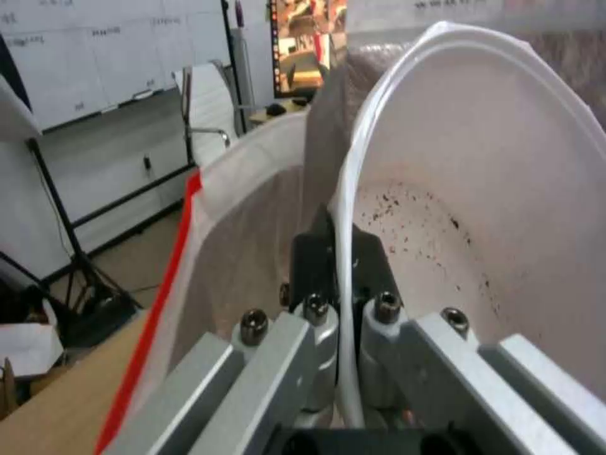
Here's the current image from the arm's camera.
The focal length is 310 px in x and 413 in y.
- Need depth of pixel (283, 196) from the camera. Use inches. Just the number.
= 9.3
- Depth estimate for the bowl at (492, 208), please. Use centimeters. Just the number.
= 23.1
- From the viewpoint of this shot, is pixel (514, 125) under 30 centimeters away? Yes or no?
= Yes
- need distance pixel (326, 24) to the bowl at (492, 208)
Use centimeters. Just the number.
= 112.3
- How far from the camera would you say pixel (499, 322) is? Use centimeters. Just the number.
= 22.0
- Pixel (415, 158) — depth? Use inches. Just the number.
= 8.9
